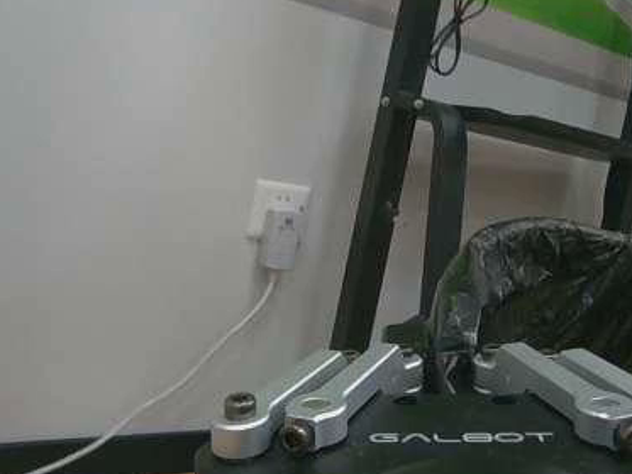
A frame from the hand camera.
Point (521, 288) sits 0.261m from the camera.
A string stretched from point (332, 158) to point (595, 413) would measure 0.878m.
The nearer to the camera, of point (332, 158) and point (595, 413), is point (595, 413).
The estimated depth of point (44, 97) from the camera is 0.832m.
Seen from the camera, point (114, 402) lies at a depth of 0.959m.
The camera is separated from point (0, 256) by 0.857m.
